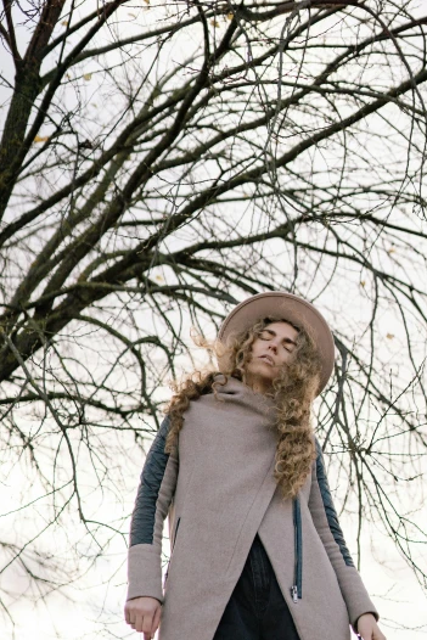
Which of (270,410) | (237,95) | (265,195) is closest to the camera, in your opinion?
(270,410)

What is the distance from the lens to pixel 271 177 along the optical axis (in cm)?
265

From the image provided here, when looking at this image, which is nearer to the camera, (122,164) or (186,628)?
(186,628)

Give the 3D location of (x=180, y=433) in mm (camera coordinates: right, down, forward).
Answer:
(-82, 286, 2318)

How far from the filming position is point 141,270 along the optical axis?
5.48m

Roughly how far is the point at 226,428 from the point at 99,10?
224cm

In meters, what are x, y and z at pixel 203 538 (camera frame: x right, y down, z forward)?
(-0.02, 0.50, 2.10)

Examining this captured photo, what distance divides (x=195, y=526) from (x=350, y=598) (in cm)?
45

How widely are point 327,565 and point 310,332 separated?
0.67 meters

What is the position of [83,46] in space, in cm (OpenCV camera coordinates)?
(-66, -138, 481)

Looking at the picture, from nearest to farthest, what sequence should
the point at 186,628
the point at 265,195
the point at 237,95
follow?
1. the point at 186,628
2. the point at 265,195
3. the point at 237,95

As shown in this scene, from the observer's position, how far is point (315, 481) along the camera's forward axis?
2.43 m

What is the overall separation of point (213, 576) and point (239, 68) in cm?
240

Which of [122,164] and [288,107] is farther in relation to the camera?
[122,164]

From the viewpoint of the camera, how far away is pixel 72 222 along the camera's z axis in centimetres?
470

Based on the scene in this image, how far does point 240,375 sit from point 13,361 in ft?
10.4

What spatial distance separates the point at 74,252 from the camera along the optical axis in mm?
5572

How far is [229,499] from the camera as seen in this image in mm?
2167

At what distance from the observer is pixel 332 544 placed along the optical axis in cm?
233

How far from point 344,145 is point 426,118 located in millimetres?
328

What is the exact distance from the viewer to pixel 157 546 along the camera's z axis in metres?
2.13

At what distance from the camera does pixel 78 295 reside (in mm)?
5426

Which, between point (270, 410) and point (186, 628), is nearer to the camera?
point (186, 628)
